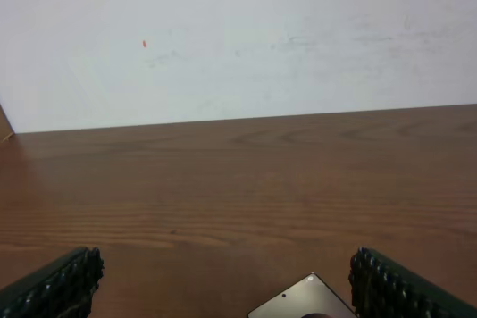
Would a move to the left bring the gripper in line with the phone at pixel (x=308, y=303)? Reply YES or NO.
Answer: NO
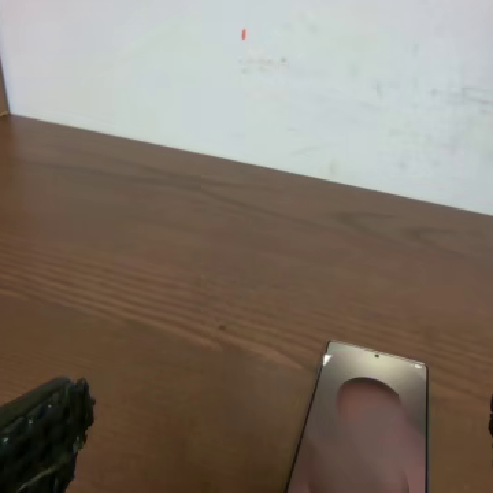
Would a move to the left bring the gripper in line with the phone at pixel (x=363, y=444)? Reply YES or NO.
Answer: NO
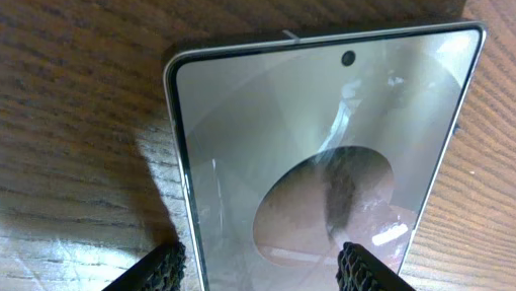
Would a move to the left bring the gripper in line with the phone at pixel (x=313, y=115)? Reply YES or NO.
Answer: NO
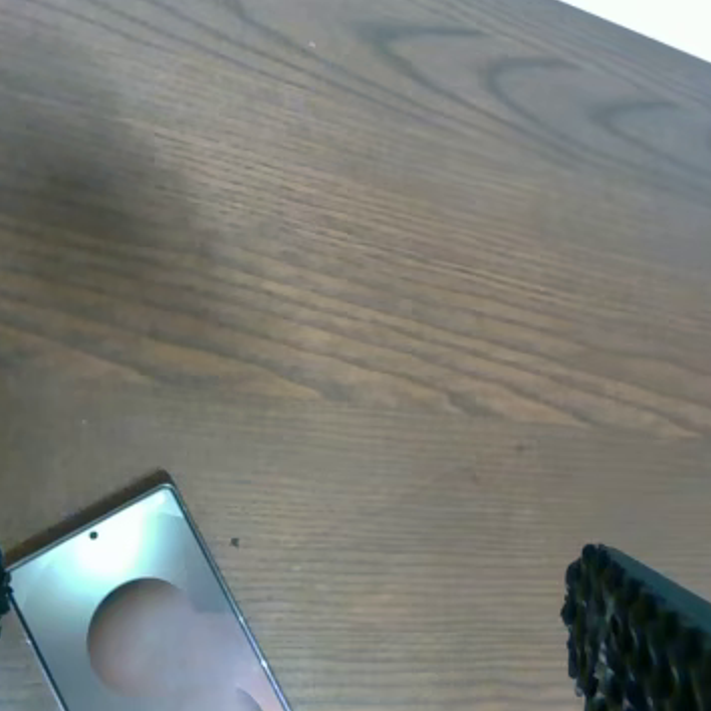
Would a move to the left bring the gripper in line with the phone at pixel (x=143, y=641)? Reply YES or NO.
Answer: YES
